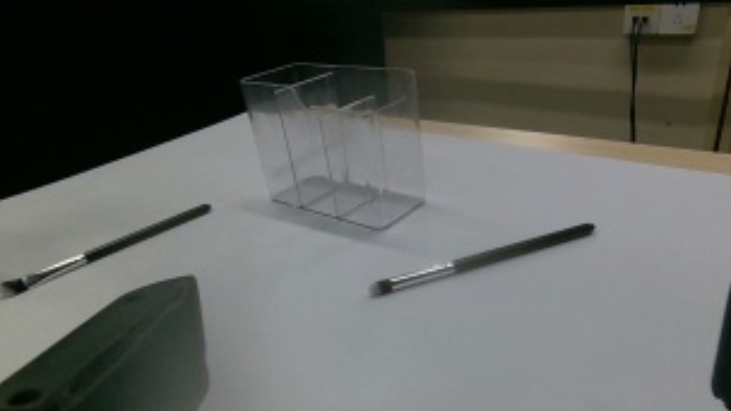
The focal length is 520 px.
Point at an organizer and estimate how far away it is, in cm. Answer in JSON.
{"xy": [330, 111], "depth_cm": 34.5}
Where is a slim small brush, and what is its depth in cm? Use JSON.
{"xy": [37, 277], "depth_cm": 36.2}
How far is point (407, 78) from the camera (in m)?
0.36
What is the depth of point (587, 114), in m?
1.52
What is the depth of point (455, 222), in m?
0.38
